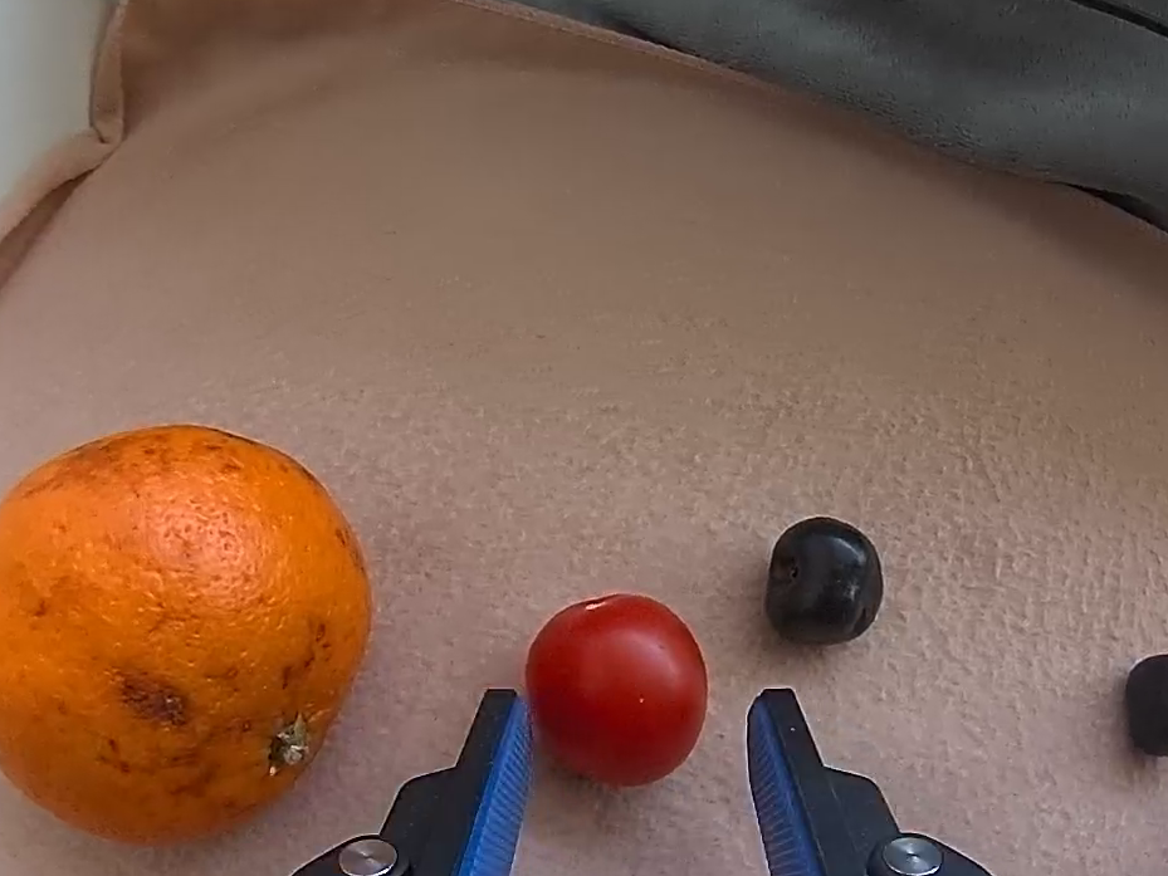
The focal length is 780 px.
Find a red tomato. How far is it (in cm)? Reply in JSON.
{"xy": [616, 678], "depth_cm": 12.0}
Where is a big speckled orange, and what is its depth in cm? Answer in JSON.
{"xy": [162, 605], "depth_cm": 8.2}
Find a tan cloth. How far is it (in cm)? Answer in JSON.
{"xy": [589, 309], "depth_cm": 17.9}
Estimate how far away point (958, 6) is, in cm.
17.8
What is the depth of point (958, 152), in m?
0.22
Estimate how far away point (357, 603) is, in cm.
11.5
